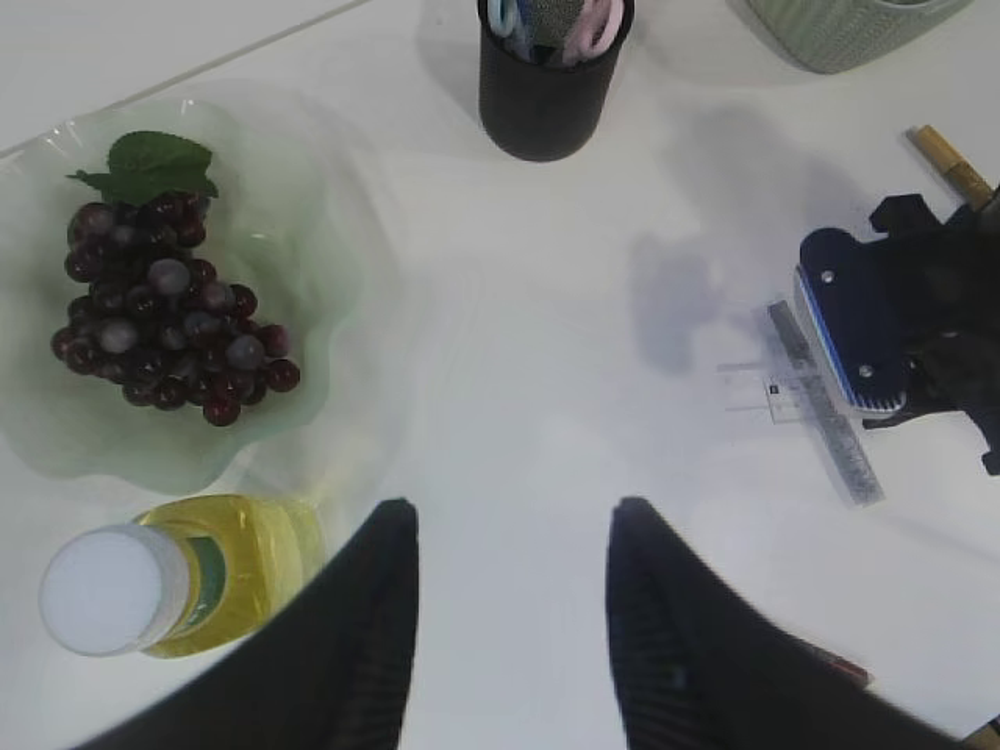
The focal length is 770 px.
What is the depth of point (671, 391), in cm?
47.0
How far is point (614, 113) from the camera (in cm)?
51.2
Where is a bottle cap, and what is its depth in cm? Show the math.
Location: (113, 594)
Edges: (102, 529), (126, 650)
Apparent size = sqrt((126 - 102)^2 + (650 - 529)^2) = 123 px
Actual size ≈ 3.8 cm
Depth = focal length * actual size / apparent size = 770 * 3.8 / 123 = 23.8 cm
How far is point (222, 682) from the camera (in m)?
0.072
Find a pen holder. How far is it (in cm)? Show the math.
Location: (539, 110)
Edges: (480, 81), (610, 81)
Apparent size = 610 - 480 = 130 px
Actual size ≈ 7.6 cm
Depth = focal length * actual size / apparent size = 770 * 7.6 / 130 = 45.0 cm
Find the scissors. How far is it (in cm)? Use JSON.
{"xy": [591, 35], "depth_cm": 40.4}
